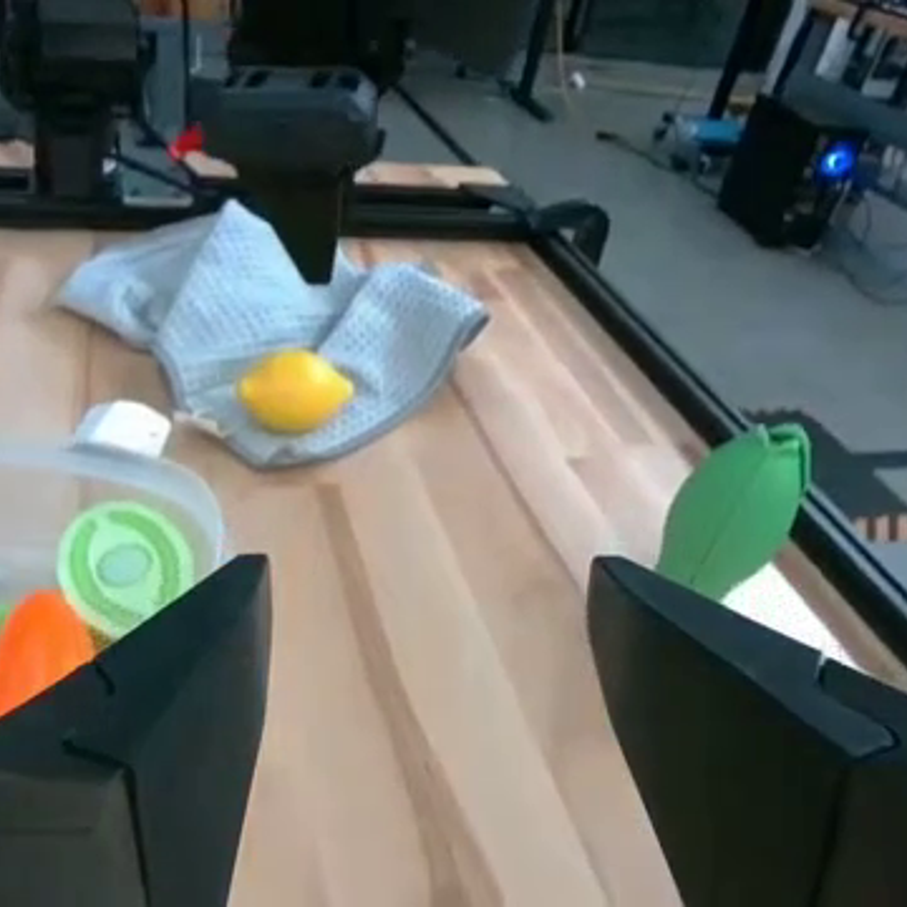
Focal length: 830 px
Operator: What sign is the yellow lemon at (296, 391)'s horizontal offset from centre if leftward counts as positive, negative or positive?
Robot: positive
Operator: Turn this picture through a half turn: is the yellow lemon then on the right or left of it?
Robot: right
